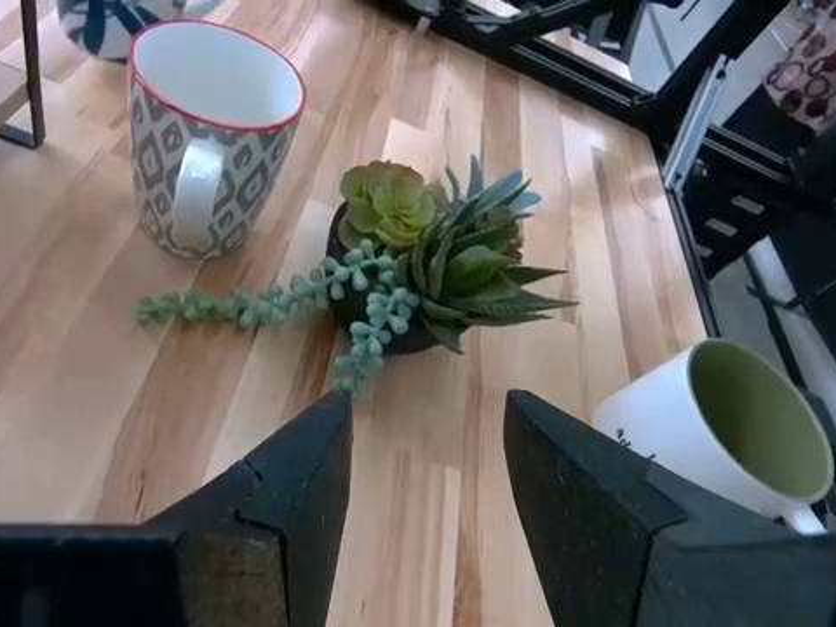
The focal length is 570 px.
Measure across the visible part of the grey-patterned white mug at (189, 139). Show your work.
Real size: about 7.5 cm
Edges: (133, 139), (289, 139)
Size in pixels = 289 - 133 = 156 px
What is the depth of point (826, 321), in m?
2.266
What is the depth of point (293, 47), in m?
0.507
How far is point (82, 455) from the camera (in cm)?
24.9
